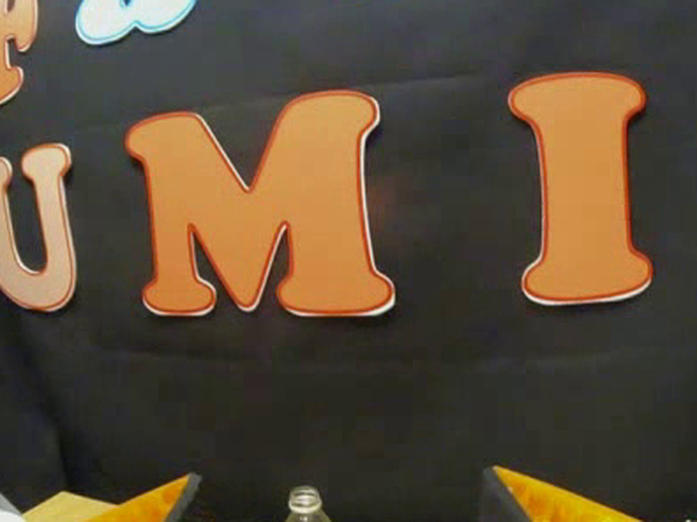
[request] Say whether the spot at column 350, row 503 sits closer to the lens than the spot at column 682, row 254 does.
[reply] Nope
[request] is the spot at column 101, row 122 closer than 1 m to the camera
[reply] Yep
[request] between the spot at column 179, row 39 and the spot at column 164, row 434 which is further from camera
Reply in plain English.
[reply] Given the spot at column 179, row 39 and the spot at column 164, row 434, the farther one from the lens is the spot at column 164, row 434.
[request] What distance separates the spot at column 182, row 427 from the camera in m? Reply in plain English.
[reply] The depth of the spot at column 182, row 427 is 0.773 m.
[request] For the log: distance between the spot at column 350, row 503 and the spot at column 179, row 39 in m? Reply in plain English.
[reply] Between the spot at column 350, row 503 and the spot at column 179, row 39, the distance is 0.752 m.
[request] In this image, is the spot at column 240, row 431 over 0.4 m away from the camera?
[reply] Yep
